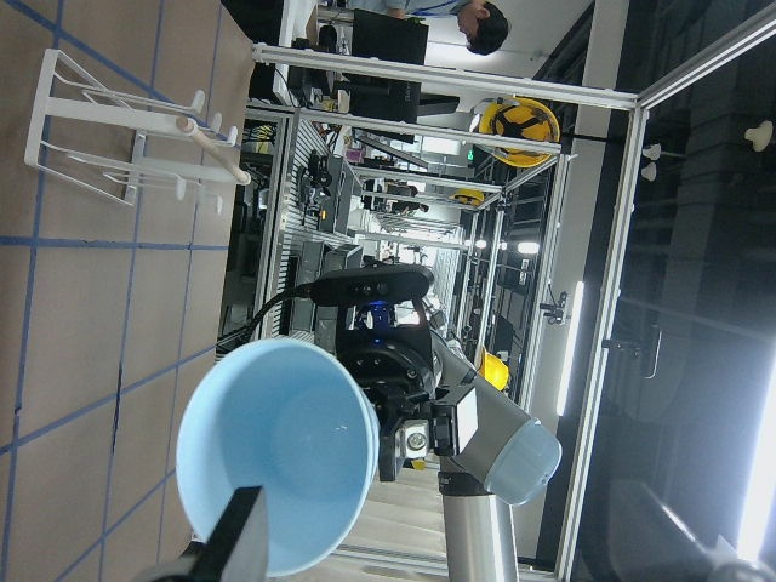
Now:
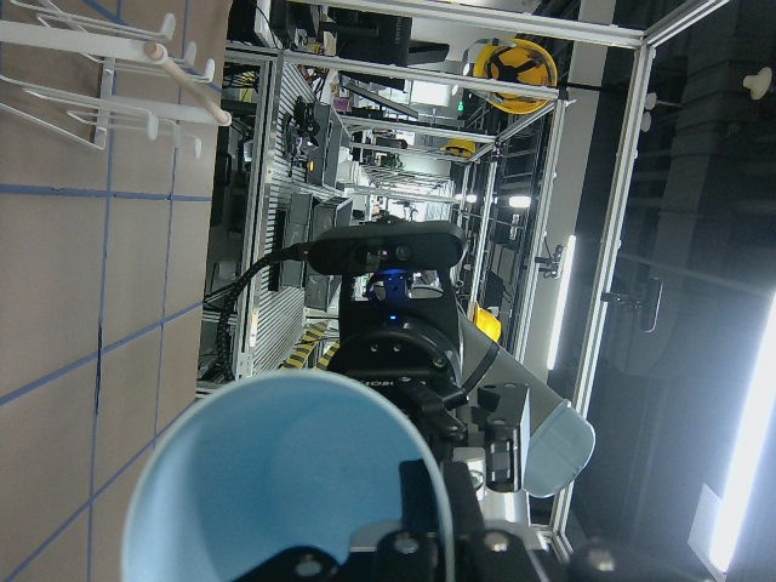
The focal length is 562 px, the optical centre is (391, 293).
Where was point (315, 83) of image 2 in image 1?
[329, 136]
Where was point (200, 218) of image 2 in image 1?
[217, 266]
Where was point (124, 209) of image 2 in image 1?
[148, 258]
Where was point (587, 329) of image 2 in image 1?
[589, 374]
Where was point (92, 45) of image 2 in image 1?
[133, 121]
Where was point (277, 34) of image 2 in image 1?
[293, 93]
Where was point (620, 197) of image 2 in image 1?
[618, 246]
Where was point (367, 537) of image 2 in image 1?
moved
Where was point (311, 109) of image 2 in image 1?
[324, 162]
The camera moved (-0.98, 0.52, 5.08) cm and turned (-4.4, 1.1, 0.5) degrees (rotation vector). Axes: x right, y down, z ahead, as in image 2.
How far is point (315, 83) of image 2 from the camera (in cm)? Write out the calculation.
Match in image 1: (329, 136)
Lens distortion: small
With the camera's turn undone = (329, 136) rotated by (4.4, -1.1, -0.5) degrees = (315, 89)
Shift in y = 89 - 83 = 6 px, too small to triangulate
Estimated depth ≈ 244.8 cm
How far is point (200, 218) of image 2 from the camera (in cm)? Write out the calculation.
Match in image 1: (217, 266)
Lens distortion: small
With the camera's turn undone = (217, 266) rotated by (4.4, -1.1, -0.5) degrees = (203, 224)
Shift in y = 224 - 218 = 6 px, too small to triangulate
Estimated depth ≈ 121.8 cm
